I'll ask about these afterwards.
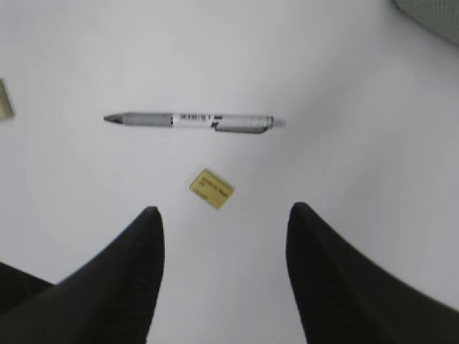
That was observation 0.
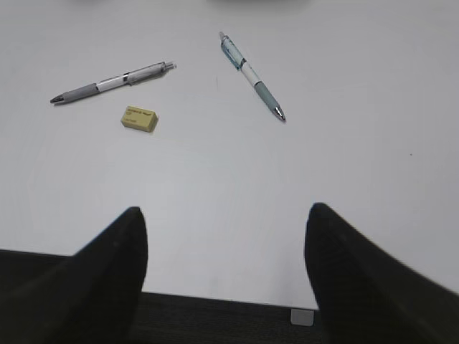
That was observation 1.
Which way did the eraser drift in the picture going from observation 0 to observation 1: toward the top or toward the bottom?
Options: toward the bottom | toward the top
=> toward the top
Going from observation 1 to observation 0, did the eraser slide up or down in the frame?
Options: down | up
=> down
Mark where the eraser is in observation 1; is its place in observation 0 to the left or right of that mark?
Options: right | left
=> right
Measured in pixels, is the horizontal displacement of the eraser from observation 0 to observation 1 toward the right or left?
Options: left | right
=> left
